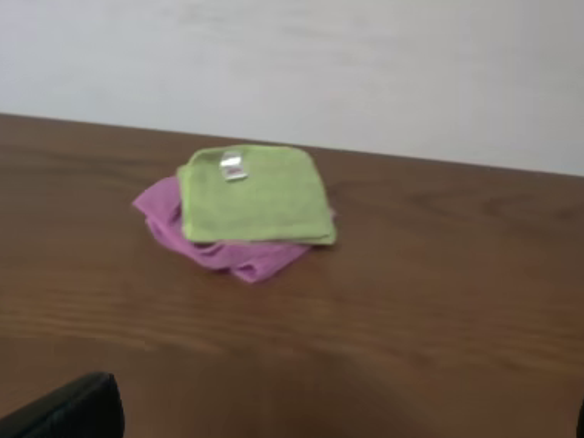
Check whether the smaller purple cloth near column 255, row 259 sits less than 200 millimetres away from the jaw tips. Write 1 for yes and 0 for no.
0

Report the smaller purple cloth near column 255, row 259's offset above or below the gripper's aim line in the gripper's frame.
down: 174 millimetres

